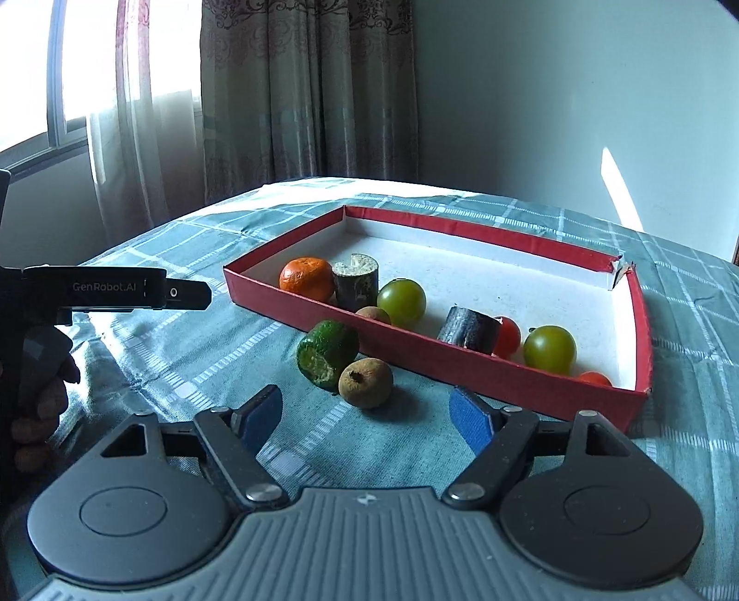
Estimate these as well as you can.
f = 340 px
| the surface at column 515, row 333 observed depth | 20.5 cm |
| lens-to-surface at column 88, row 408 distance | 17.0 cm |
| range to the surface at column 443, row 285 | 29.5 cm |
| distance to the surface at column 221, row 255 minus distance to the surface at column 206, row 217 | -14.7 cm |
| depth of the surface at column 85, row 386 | 18.7 cm |
